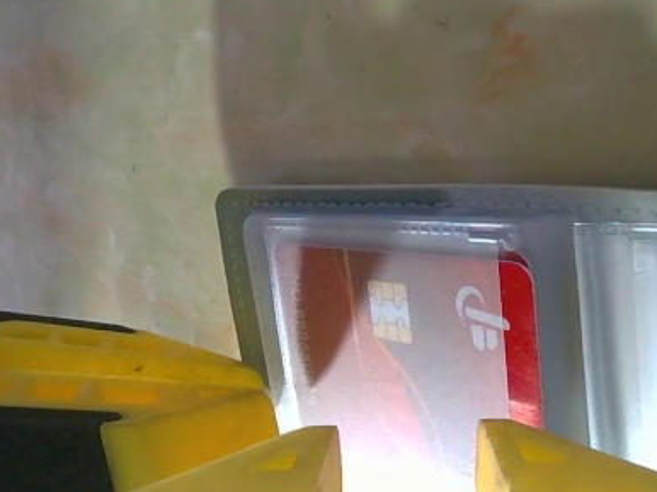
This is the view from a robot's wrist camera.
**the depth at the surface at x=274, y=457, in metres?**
Close to 0.083m.

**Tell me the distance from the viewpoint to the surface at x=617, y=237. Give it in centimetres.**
The surface at x=617, y=237 sits about 9.0cm away.

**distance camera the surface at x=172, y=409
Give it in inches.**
Looks like 4.6in.

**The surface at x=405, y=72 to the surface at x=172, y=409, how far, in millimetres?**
Looks like 70mm.

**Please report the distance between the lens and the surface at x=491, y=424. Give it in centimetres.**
I'd estimate 8.7cm.

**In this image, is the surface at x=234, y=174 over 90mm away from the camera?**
Yes

